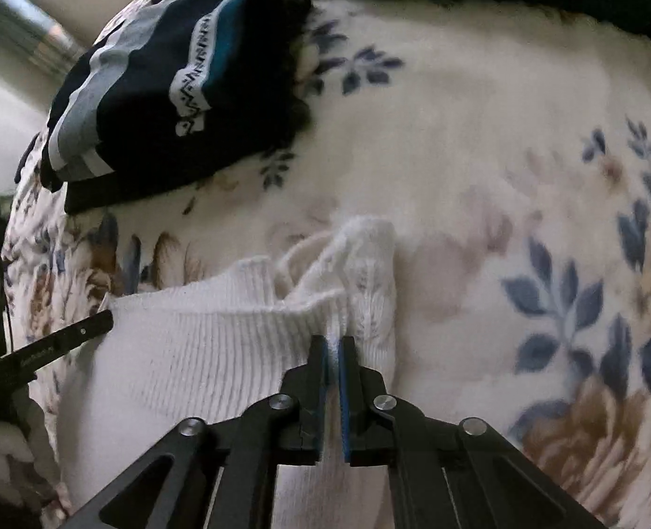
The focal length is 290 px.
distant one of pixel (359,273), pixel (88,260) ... pixel (88,260)
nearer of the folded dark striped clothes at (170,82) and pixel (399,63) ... folded dark striped clothes at (170,82)
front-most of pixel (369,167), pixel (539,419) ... pixel (539,419)
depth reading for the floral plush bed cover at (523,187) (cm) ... 12
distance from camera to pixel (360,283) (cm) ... 13
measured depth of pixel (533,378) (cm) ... 10
